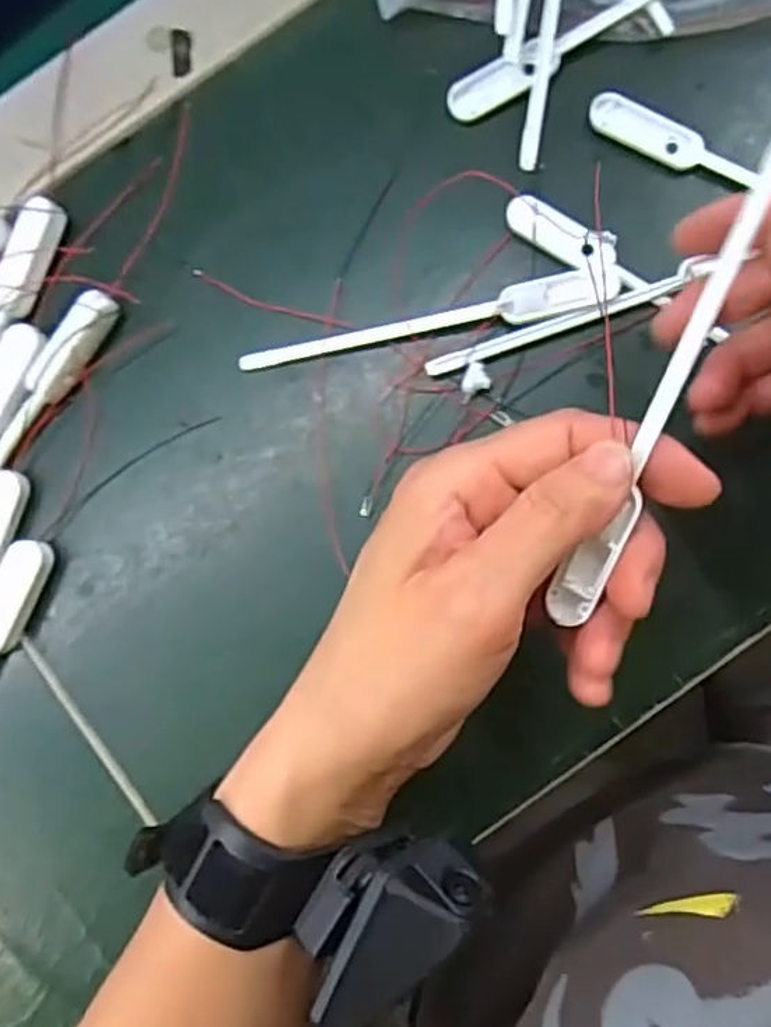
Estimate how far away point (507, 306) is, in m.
0.308
